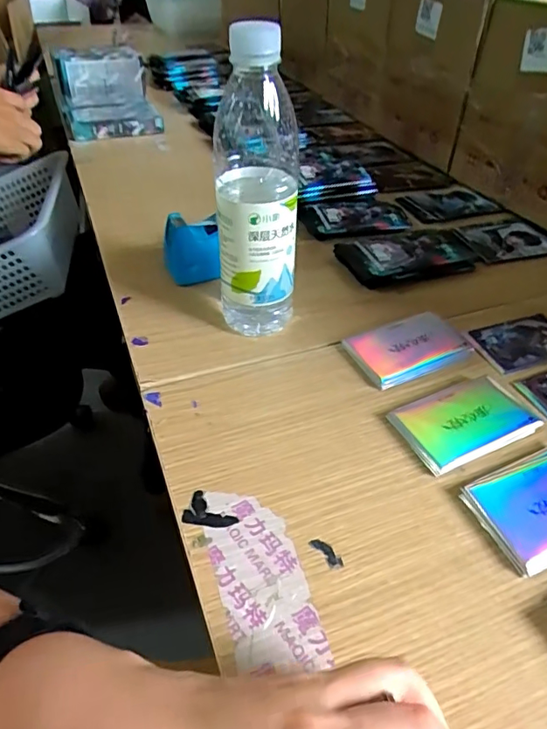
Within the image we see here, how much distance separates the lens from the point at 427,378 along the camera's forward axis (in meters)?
0.424

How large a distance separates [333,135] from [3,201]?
0.590 m

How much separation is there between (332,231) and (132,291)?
24.2 cm

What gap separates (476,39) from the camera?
26.36 inches

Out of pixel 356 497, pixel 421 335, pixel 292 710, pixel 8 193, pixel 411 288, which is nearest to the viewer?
pixel 292 710

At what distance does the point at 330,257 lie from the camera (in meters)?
0.570

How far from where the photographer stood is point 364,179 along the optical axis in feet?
2.159

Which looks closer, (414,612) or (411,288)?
(414,612)

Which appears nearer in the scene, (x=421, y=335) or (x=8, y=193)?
(x=421, y=335)

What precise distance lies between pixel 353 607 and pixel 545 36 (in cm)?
63.2

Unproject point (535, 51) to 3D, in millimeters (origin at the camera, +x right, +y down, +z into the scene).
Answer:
(300, -359, 596)

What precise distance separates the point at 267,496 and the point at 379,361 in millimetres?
156

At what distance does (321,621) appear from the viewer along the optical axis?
28.2 centimetres

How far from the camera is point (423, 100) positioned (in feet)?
2.588

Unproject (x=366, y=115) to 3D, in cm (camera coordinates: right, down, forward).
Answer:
(16.2, -43.2, 90.6)

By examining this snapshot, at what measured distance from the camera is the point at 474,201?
0.694 metres

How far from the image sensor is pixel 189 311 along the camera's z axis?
486 mm

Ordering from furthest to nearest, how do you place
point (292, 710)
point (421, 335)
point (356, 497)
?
point (421, 335) → point (356, 497) → point (292, 710)

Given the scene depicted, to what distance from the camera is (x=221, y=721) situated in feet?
0.618

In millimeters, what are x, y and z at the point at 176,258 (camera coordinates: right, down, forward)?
(-97, -107, 525)

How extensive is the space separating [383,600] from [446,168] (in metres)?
0.665

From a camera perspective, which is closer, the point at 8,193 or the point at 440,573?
the point at 440,573

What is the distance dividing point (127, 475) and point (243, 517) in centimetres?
87.6
